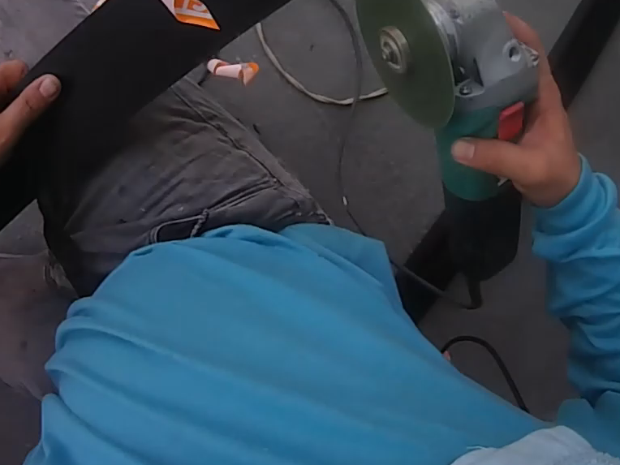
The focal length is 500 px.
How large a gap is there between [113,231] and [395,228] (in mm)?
528

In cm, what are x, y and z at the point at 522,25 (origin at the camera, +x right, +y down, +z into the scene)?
(14.0, -13.4, 28.6)

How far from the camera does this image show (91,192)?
0.386 metres

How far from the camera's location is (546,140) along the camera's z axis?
0.299 meters

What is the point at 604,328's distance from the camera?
12.94 inches

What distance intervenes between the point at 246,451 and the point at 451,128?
218mm

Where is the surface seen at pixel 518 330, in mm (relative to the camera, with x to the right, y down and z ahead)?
(345, 172, 772)

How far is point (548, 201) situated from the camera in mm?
304

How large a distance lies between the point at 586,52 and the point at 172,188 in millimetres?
836

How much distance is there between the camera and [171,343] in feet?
0.837

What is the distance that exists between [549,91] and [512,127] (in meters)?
0.047

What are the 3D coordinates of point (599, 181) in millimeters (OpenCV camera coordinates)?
(212, -32, 320)

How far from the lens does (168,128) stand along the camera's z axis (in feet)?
1.297

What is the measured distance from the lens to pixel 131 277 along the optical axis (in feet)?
1.111

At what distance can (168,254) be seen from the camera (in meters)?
0.352

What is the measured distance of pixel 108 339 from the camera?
0.278 metres
